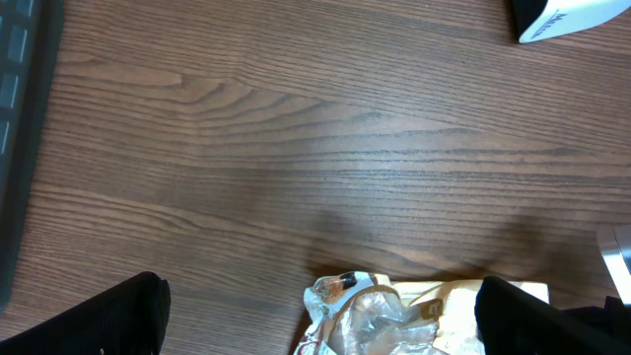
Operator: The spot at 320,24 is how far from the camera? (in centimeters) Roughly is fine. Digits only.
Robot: 30
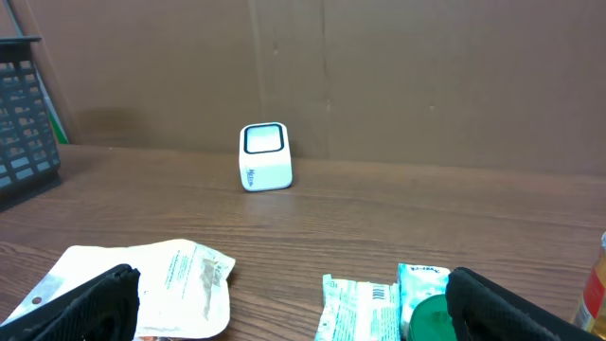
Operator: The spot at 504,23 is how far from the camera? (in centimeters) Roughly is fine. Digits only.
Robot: 46
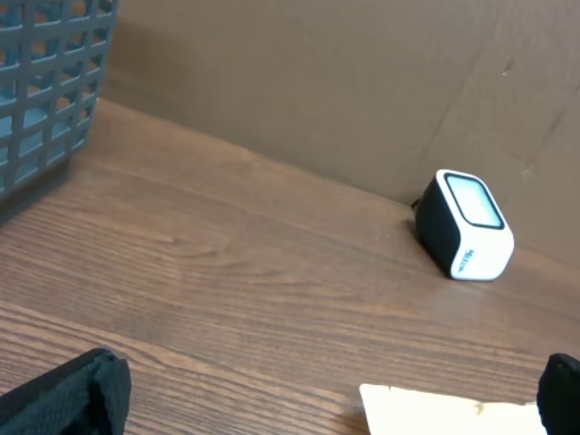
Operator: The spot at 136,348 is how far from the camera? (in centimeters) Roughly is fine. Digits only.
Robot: 29
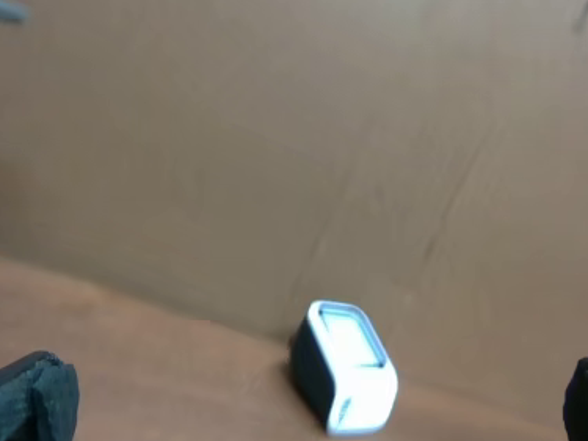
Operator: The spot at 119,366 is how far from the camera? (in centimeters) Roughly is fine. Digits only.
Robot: 50
